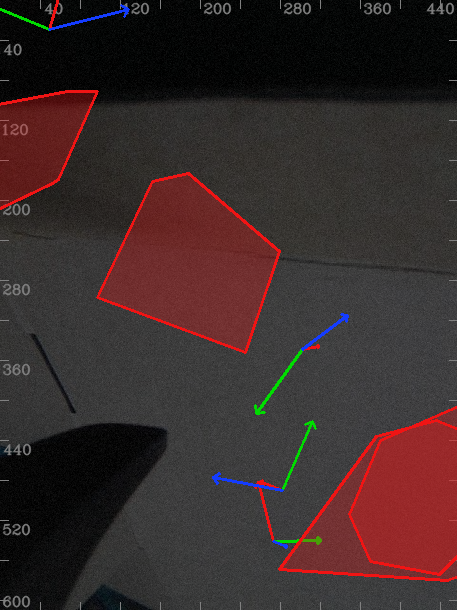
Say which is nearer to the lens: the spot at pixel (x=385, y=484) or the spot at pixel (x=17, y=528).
The spot at pixel (x=17, y=528).
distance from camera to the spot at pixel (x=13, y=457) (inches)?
4.0 in.
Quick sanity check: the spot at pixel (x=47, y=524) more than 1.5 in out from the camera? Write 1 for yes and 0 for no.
1
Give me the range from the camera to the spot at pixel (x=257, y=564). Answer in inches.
14.3 in.
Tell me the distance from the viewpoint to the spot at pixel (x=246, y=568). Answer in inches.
14.8 in.
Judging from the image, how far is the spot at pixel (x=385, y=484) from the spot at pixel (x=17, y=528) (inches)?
8.2 in.
